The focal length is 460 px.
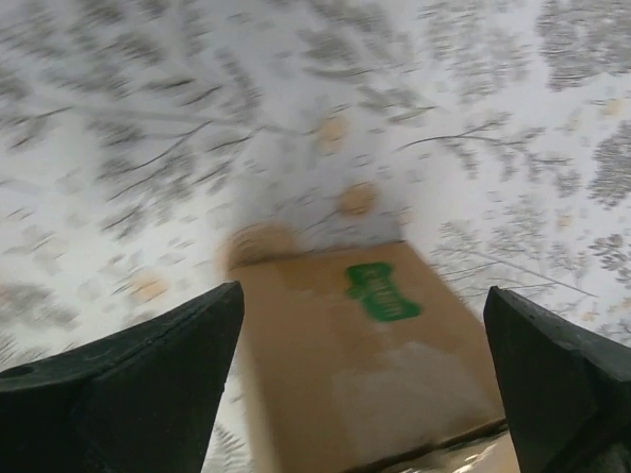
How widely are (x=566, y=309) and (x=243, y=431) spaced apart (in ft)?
0.792

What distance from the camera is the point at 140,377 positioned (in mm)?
92

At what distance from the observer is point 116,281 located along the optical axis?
21.1cm

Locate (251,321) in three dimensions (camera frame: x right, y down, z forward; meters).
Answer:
(-0.025, 0.034, 0.186)

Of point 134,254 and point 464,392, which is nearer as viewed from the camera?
point 464,392

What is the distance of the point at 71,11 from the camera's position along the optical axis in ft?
0.525

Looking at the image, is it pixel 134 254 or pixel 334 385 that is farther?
pixel 134 254

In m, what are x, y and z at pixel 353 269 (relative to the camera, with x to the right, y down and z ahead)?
(0.019, 0.016, 0.218)

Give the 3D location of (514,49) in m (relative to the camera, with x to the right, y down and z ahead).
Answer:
(0.094, -0.089, 0.208)

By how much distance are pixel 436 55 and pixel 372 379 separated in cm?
14.2

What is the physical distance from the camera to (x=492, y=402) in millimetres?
143

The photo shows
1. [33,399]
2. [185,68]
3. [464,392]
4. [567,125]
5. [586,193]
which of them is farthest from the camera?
[586,193]

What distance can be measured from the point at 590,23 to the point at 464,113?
0.078m

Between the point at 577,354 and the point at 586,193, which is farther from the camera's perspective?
the point at 586,193

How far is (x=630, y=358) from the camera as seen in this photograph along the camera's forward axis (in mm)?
80

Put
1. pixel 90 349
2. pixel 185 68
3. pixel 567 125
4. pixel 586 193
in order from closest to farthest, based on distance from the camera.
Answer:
pixel 90 349, pixel 185 68, pixel 567 125, pixel 586 193

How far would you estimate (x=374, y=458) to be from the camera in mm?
128

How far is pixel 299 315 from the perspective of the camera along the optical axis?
18.8cm

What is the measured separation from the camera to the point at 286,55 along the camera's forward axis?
0.184 metres

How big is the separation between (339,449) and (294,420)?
0.70 inches

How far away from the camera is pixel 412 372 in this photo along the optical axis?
0.156 m

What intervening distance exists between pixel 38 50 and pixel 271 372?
0.437ft

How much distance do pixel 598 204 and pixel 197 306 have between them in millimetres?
264
